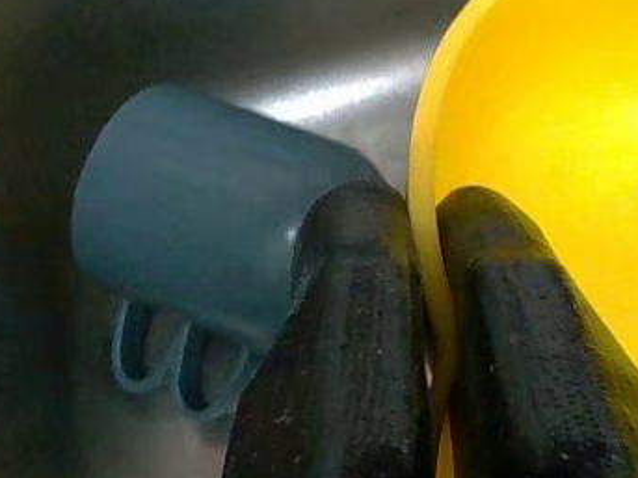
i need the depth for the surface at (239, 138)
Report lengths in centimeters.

25.3

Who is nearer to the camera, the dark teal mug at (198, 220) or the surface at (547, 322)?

surface at (547, 322)

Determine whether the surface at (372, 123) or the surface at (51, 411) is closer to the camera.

surface at (51, 411)

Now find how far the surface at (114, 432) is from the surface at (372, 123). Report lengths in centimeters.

16.2

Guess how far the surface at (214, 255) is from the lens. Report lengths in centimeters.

24.6

